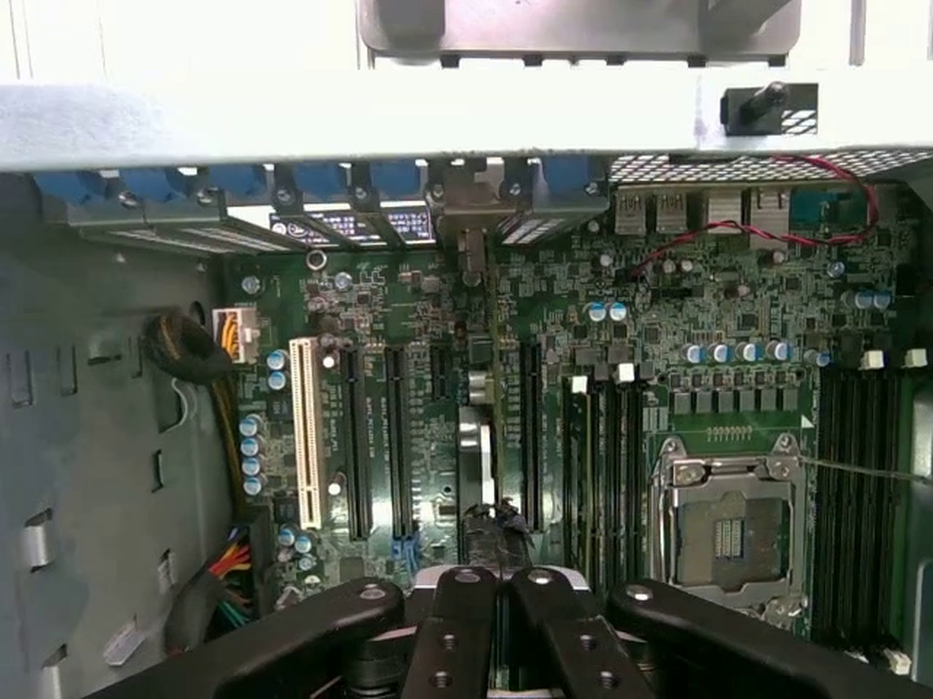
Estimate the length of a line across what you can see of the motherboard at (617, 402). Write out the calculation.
Physical size ≈ 27.7 cm
Edges: (237, 376), (822, 417)
Apparent size = √((822 − 237)² + (417 − 376)²) = 586 px
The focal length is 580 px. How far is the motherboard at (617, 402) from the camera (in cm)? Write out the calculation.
Distance from the camera = focal length × physical size ÷ apparent size = 580 × 27.7 ÷ 586 = 27.4 cm
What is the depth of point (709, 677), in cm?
9.1
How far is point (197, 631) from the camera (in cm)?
20.6
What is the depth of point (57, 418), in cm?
15.6
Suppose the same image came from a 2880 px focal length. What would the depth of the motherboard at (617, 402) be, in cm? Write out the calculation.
Distance from the camera = focal length × physical size ÷ apparent size = 2880 × 27.7 ÷ 586 = 136.1 cm
